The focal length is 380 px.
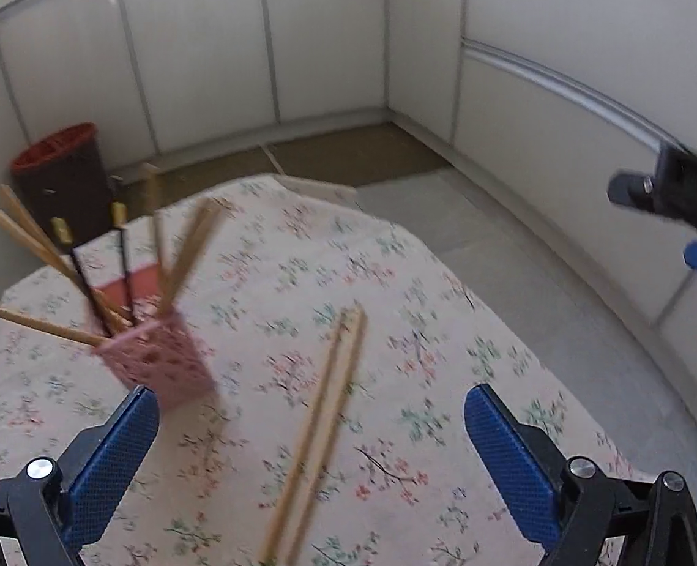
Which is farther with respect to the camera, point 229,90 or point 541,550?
point 229,90

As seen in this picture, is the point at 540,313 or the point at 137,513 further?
the point at 540,313

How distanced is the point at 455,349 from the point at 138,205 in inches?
39.17

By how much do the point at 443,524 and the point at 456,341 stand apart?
0.167m

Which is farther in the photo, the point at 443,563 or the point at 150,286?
the point at 150,286

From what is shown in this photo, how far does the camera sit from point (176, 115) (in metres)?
0.973

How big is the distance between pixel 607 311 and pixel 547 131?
41.1cm

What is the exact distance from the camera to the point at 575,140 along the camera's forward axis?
2.034ft

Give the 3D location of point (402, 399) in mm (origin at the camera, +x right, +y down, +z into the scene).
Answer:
(45, 95, 300)

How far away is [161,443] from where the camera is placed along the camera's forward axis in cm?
26.3

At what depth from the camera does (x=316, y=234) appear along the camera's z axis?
451 mm

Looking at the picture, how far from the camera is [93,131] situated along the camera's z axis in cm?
72.4

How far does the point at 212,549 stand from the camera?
0.207 m

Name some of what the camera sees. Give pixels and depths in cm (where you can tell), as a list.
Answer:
- pink perforated holder (158,360): 25.2 cm
- red liner (51,150)
- floral tablecloth (406,326): 35.3 cm

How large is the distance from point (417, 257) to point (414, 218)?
20.13 inches

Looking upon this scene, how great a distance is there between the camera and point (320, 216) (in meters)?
0.465

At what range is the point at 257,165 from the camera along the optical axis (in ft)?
3.619

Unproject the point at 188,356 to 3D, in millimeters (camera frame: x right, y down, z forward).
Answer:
(-121, 56, 266)
